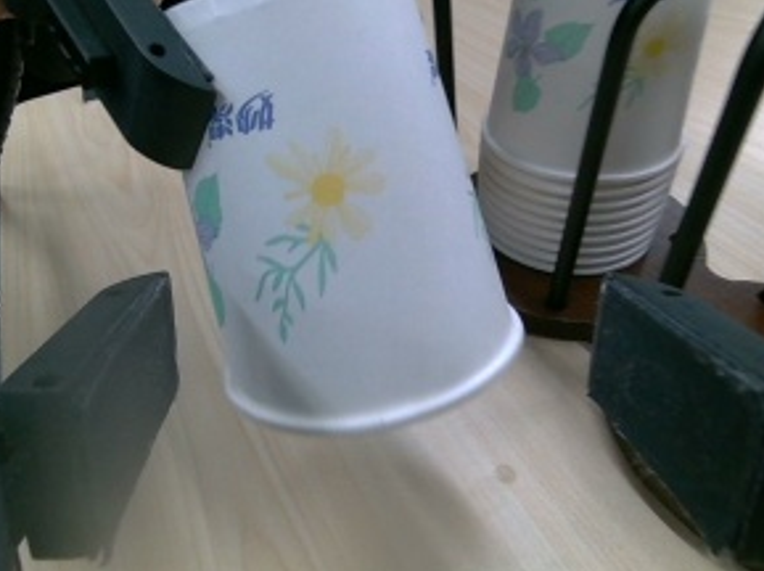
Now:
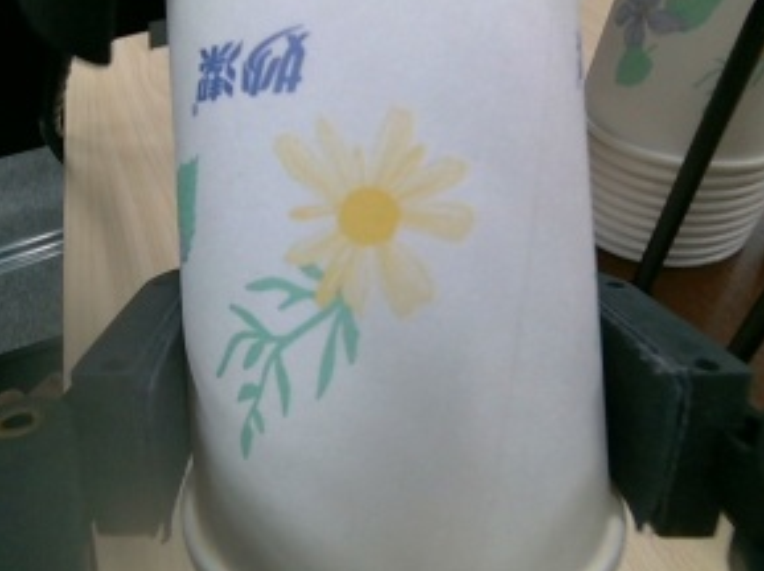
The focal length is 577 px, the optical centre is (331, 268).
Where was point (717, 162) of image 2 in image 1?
[605, 177]
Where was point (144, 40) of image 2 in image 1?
[77, 95]
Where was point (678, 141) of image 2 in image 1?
[570, 159]
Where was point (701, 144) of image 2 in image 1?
[587, 159]
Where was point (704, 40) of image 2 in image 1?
[581, 68]
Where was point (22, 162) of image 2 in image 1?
out of view
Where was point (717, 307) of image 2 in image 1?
hidden
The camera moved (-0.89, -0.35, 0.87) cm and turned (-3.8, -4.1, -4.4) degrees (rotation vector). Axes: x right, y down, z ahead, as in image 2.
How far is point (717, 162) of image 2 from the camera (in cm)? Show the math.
Match in image 1: (605, 177)
Lens distortion: small
Corrected for the turn = (605, 177) rotated by (3.8, 4.1, 4.4) degrees = (669, 157)
Parallax in x = 669 - 717 = -48 px
Pixels from centre = 669 - 331 = 338 px
Depth = (focal length × move right - pixels from centre × move ahead) / parallax = (577 × (-0.89) - 338 × 0.87) / (-48) = (-513.53 - 294.06) / (-48) = -807.59 / (-48) = 16.8 cm
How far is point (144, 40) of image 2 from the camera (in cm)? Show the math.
Match in image 1: (77, 95)
Lens distortion: small
Corrected for the turn = (77, 95) rotated by (3.8, 4.1, 4.4) degrees = (135, 40)
Parallax in x = 135 - 144 = -9 px, too small to triangulate
Estimated depth ≈ 43.4 cm
